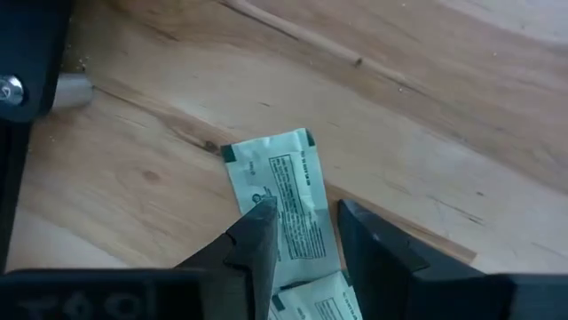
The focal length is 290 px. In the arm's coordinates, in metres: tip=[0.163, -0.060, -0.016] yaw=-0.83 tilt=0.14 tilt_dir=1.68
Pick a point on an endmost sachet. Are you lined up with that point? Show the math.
Endmost sachet: at (280, 181)
Going straight down, the gripper lands at: (312, 212)
Gap right in the picture ≈ -0.012 m
Gap up in the picture ≈ 0.014 m
Picture right, in the arm's axes = (cos(yaw), sin(yaw)) = (cos(-0.83), sin(-0.83)) = (0.675, -0.738)
Picture up, in the arm's axes = (-sin(yaw), cos(yaw)) = (0.738, 0.675)
Move = gap right · picture right + gap up · picture up = -0.012 · (0.675, -0.738) + 0.014 · (0.738, 0.675) = (0.002, 0.018) m
New position = tip + move = (0.163, -0.060) + (0.002, 0.018) = (0.165, -0.042) m
Distance to move = √(0.002² + 0.018²) = 0.018 m
Lined up (within 0.02 m)? 0.018 < 0.02, so yes
